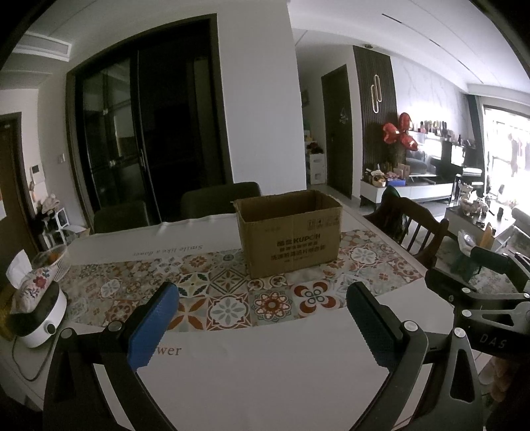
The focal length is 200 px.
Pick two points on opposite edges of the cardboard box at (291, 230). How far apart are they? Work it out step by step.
True size ~ 20.3 cm
Opposite edges: (285, 193), (299, 269)
Size in the image = sqrt((299 - 285)**2 + (269 - 193)**2) = 77 px
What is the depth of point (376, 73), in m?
1.819
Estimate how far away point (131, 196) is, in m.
1.564
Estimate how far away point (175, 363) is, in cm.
26.7
